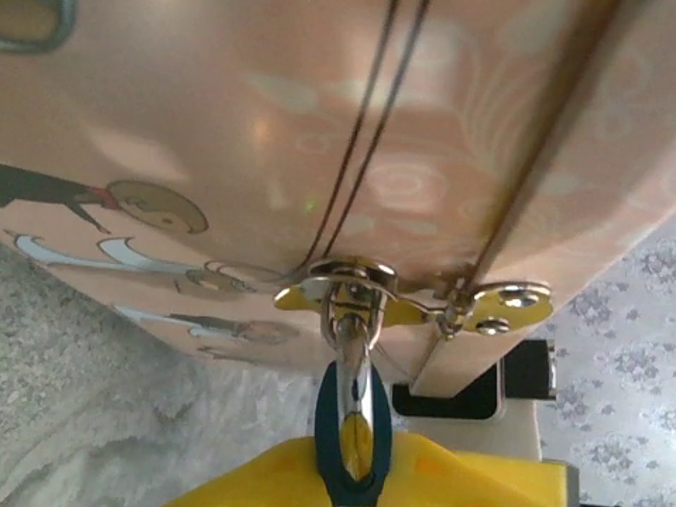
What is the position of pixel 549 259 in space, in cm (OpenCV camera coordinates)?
(2.9, 0.1, 7.6)

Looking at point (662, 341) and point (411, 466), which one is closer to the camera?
point (411, 466)

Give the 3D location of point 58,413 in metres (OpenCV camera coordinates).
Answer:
(-0.069, 0.040, 0.137)

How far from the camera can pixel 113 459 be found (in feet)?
0.555

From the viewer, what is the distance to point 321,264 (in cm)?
8.5

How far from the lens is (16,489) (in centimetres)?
12.4

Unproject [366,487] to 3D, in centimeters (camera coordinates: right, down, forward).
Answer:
(0.4, 3.1, 7.2)

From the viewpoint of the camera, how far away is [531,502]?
0.068 m

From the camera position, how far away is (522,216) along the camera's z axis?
0.068 m

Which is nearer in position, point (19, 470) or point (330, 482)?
point (330, 482)

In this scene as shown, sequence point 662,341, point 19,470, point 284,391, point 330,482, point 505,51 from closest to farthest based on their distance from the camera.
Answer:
point 505,51 < point 330,482 < point 19,470 < point 284,391 < point 662,341

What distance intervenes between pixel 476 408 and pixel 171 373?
0.112m

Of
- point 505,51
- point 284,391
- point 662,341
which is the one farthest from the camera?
point 662,341

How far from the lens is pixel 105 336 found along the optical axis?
154 mm

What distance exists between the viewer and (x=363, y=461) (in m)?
0.076

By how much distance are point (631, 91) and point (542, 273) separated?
0.117 feet

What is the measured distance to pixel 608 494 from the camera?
647 millimetres

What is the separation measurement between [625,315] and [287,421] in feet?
1.292

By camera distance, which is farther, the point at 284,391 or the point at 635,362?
the point at 635,362

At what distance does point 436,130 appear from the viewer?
0.056 meters

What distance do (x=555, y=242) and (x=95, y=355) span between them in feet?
0.410

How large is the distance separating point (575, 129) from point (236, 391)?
0.270 metres

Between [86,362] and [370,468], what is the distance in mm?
99
